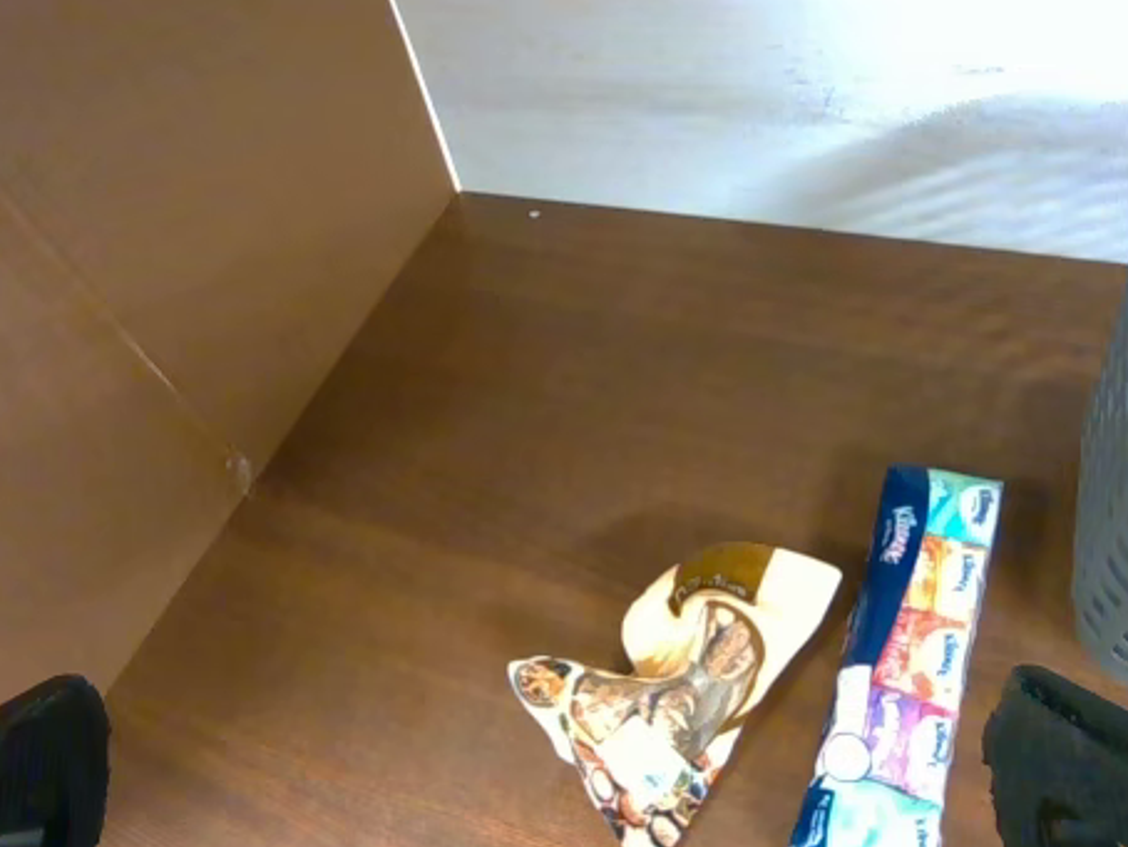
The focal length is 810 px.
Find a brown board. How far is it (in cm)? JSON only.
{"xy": [63, 334], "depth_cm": 53.5}
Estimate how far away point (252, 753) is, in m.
0.573
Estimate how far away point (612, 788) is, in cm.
49.2
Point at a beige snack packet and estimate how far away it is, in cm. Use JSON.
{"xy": [686, 669], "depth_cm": 51.4}
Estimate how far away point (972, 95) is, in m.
0.629
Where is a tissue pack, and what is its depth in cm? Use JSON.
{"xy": [910, 681], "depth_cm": 46.4}
